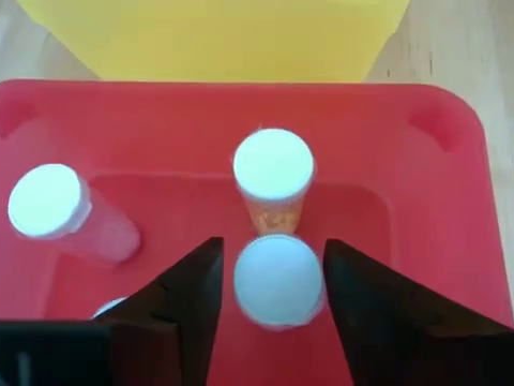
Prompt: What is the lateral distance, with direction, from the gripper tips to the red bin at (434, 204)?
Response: right: 6.2 centimeters

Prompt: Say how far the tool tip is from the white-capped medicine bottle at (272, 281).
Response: about 1.7 centimeters

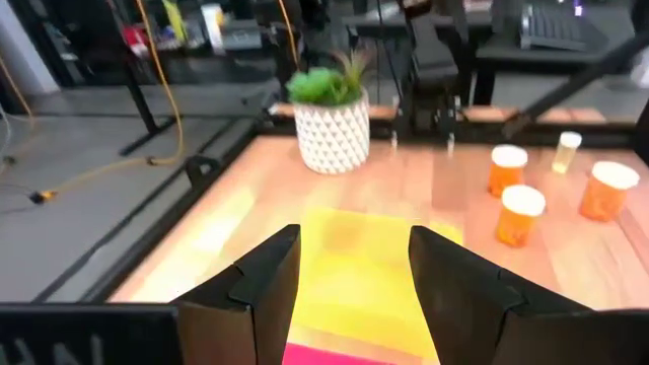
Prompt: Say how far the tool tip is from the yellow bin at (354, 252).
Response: about 32.1 centimeters

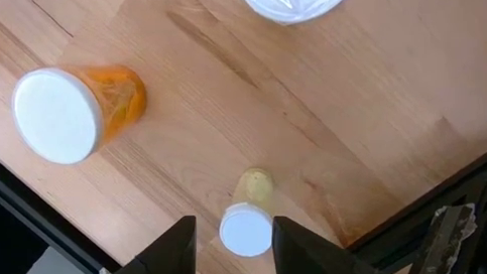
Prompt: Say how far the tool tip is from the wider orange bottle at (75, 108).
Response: about 8.9 centimeters

